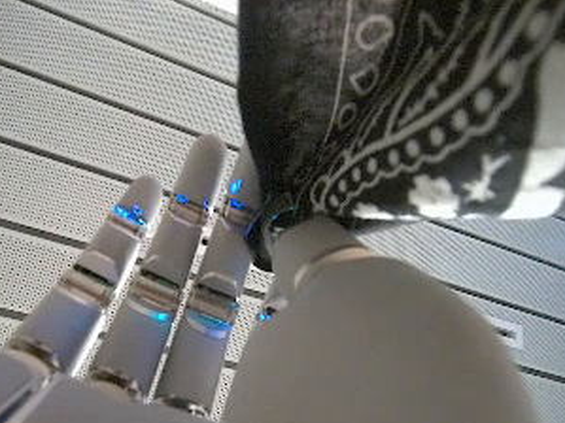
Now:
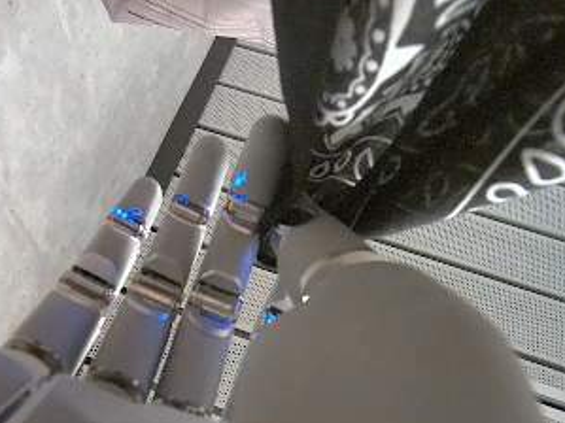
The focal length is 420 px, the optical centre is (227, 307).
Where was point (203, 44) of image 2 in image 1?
out of view
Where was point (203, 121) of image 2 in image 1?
out of view
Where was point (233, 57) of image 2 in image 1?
out of view
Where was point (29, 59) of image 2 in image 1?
out of view
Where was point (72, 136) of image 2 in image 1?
out of view
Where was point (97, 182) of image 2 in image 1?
out of view
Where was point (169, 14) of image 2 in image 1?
out of view
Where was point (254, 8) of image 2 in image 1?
out of view
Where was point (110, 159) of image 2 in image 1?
out of view
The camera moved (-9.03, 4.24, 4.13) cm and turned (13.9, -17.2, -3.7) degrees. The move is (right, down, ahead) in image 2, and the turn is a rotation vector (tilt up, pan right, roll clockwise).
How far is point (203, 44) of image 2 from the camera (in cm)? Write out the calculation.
In image 1: out of view, so can't triangulate
Depth by eye ≈ 143.9 cm
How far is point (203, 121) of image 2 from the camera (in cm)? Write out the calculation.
In image 1: out of view, so can't triangulate
Depth by eye ≈ 139.8 cm
